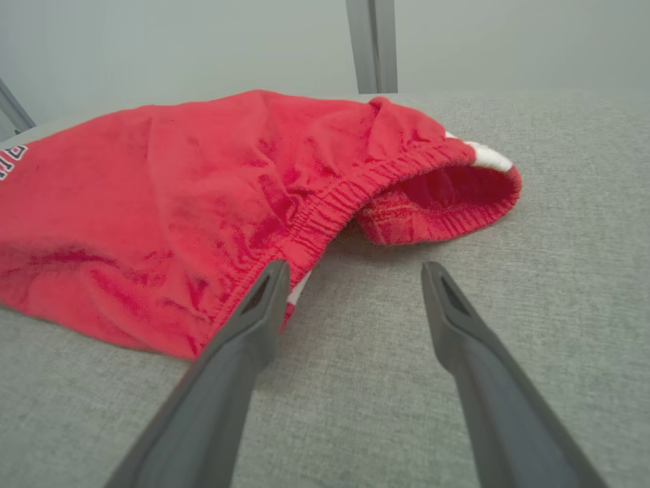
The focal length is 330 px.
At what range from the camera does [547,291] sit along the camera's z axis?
13.5 cm

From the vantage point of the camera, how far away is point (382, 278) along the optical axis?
6.12 inches

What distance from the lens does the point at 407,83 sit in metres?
0.59

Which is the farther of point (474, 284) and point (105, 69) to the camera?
point (105, 69)

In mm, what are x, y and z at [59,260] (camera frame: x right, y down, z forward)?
(-141, 9, 182)

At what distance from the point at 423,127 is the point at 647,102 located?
22.1 centimetres

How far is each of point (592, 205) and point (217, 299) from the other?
18.7cm

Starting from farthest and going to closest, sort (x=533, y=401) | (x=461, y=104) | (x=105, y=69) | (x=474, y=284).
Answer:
(x=105, y=69) → (x=461, y=104) → (x=474, y=284) → (x=533, y=401)

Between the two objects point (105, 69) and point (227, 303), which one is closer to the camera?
point (227, 303)

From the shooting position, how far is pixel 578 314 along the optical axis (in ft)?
0.41

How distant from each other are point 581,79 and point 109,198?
0.66 metres

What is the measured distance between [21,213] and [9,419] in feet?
0.35

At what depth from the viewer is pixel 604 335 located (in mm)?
119

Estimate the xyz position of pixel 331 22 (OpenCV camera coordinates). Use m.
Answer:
(0.012, -0.378, 0.563)

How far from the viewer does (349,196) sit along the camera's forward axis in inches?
5.27

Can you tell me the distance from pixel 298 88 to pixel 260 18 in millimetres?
132

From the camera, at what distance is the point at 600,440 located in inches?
3.89

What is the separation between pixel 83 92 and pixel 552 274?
1.03 m

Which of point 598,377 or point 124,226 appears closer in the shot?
point 598,377

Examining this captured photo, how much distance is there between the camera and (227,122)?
179 mm

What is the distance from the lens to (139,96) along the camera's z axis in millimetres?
777

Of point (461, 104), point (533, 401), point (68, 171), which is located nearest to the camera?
point (533, 401)

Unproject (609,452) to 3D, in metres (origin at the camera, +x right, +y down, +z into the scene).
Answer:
(0.089, 0.065, 0.097)
